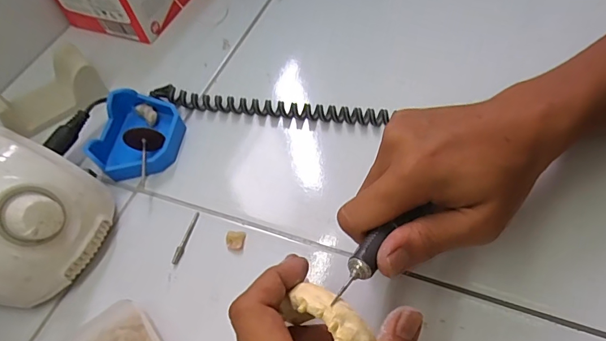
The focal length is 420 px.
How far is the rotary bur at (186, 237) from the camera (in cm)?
31.2
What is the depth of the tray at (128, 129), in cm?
34.8
